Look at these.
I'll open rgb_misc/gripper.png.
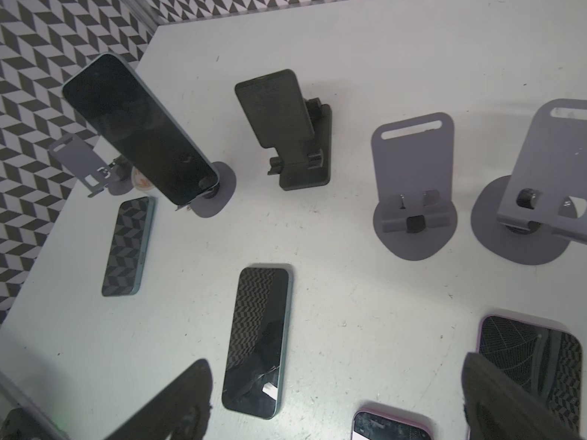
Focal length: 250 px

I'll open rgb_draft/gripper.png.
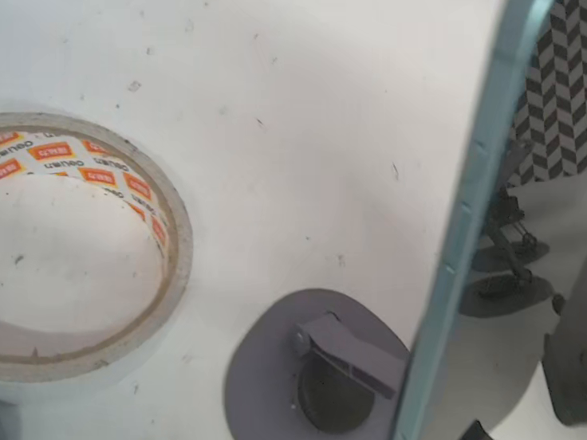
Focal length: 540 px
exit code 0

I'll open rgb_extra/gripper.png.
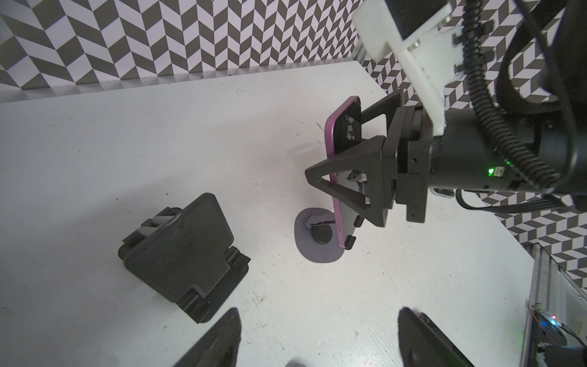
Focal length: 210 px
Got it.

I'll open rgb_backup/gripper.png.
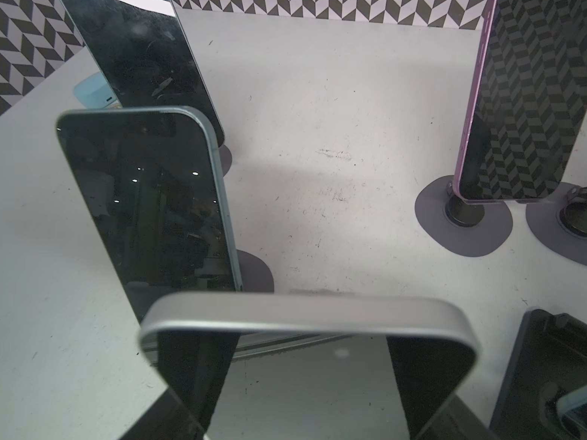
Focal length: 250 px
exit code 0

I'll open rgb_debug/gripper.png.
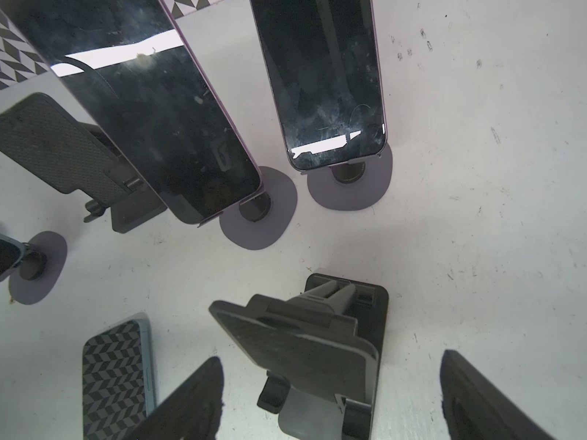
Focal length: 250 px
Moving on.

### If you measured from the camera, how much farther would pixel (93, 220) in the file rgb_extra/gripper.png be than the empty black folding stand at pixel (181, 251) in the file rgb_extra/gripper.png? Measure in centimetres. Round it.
6 cm.

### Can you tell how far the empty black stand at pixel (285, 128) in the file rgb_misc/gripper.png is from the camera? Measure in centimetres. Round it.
28 cm, roughly.

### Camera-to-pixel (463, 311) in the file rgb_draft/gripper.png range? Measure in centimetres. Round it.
The depth is 12 cm.

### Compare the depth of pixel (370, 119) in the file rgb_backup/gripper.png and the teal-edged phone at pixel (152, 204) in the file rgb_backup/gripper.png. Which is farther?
Farther: pixel (370, 119) in the file rgb_backup/gripper.png

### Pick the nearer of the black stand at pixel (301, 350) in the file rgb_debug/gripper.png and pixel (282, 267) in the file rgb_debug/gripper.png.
The black stand at pixel (301, 350) in the file rgb_debug/gripper.png is closer to the camera.

